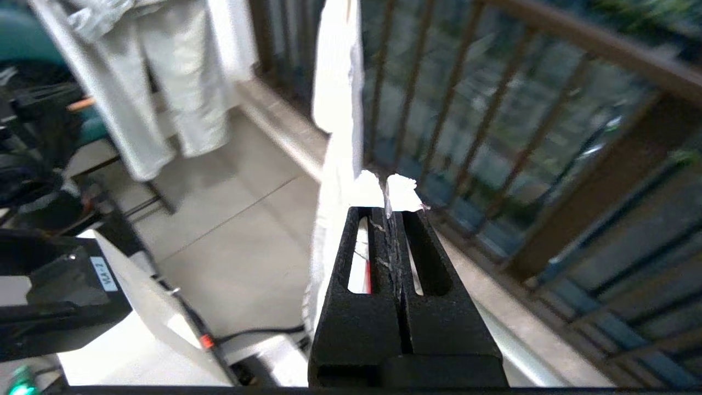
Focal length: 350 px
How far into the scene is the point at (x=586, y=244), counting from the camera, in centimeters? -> Estimated at 87.1 centimeters.
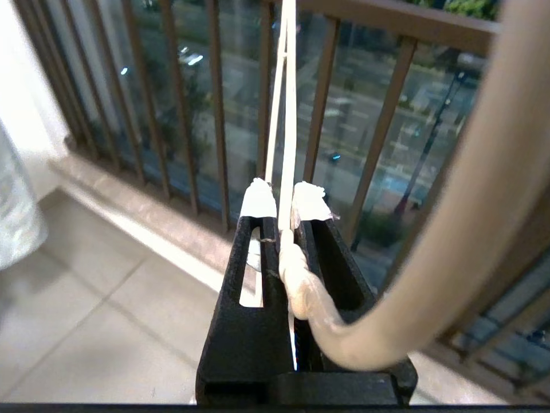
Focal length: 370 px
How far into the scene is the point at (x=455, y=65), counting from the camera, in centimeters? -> Estimated at 55.0 centimeters.
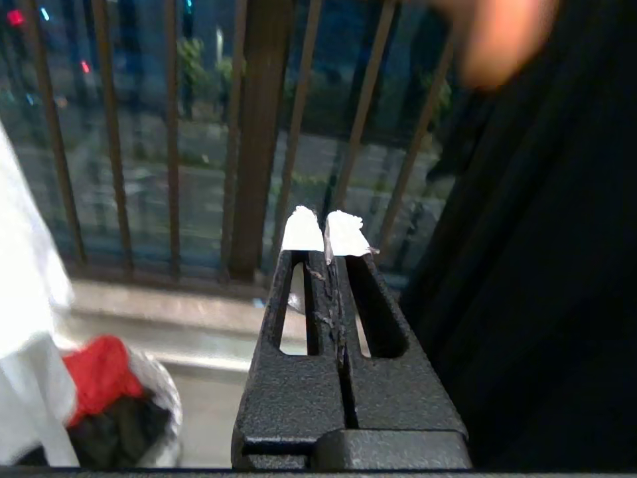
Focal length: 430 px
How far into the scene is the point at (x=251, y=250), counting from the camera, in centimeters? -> Estimated at 108.7 centimeters.
